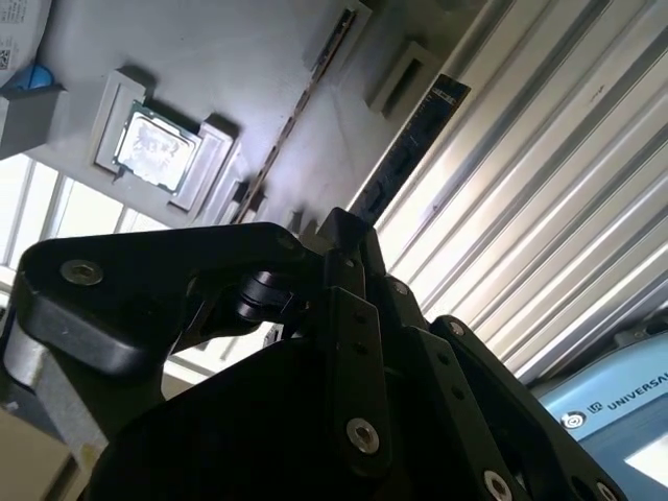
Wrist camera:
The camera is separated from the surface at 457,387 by 3.2 in.
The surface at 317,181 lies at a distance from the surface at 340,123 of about 1.4 in.
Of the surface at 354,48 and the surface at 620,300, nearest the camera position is the surface at 354,48.
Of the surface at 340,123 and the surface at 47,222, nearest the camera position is the surface at 340,123.
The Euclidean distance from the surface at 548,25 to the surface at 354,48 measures 3.8 in.
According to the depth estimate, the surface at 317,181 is 9.2 in from the camera.
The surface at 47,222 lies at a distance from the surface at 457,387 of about 10.7 in.
